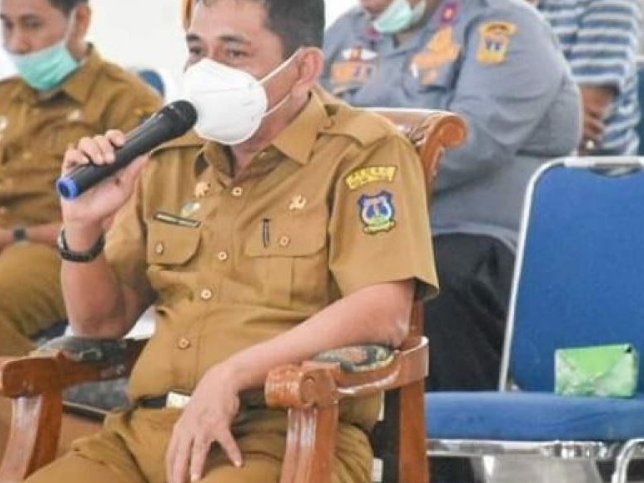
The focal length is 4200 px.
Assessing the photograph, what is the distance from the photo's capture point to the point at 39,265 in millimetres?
9505

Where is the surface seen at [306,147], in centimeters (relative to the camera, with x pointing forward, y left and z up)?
(593, 2, 13)

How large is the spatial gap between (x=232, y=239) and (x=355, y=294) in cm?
30

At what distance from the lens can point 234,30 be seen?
594cm

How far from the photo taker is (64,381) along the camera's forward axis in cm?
595

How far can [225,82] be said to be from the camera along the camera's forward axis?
585 centimetres

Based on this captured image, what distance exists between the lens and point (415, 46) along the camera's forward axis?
8.86 meters

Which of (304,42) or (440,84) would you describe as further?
(440,84)

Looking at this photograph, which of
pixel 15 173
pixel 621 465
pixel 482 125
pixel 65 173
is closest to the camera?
pixel 65 173

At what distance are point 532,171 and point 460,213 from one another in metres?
0.24

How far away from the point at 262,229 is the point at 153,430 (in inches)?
13.2

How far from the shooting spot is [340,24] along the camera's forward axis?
31.1 ft

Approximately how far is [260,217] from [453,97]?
9.06 ft

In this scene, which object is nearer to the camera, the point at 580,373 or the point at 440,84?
the point at 580,373

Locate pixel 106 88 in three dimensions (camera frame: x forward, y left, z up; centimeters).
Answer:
(985, 51, 36)

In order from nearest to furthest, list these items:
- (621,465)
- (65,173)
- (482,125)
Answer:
(65,173)
(621,465)
(482,125)

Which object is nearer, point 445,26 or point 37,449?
point 37,449

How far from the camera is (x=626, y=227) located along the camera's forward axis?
7.59 metres

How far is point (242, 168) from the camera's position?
6.04 metres

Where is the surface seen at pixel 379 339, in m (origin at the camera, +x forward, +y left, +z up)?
(5.68, -0.08, -0.13)

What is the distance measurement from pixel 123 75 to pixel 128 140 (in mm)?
4326

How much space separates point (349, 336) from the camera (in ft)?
18.4

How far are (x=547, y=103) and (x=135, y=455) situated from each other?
9.87 ft
